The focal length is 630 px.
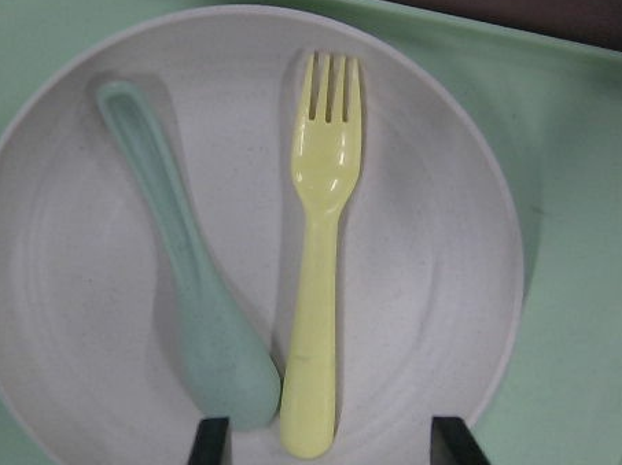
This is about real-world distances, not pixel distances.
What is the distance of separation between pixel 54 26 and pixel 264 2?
77 mm

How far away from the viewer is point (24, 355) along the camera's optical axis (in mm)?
244

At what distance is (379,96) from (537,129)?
0.210 feet

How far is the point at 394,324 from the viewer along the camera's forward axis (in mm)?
260

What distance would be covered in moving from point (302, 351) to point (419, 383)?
0.170 feet

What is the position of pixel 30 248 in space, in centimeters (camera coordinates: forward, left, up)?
(23.8, 10.6, -0.6)

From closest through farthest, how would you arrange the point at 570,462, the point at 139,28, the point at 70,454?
1. the point at 139,28
2. the point at 70,454
3. the point at 570,462

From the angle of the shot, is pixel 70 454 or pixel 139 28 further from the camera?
pixel 70 454

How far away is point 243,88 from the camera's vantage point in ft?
0.761

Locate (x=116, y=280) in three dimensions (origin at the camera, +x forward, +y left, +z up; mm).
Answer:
(249, 77, -19)

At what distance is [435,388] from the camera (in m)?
0.260

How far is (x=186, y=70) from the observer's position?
0.226 metres

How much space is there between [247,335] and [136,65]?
0.364 ft

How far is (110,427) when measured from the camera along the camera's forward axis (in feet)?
0.869

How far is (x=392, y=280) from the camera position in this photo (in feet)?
0.837

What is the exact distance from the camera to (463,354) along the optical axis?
252 mm

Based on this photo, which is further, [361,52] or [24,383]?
[24,383]

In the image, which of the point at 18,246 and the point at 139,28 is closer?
the point at 139,28

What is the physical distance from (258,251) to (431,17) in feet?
0.355

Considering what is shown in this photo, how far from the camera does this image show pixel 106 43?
20.4cm

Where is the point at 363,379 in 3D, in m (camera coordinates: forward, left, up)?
(0.266, -0.022, -0.061)

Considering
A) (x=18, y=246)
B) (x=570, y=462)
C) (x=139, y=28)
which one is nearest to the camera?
(x=139, y=28)

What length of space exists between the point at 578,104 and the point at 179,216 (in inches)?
6.21
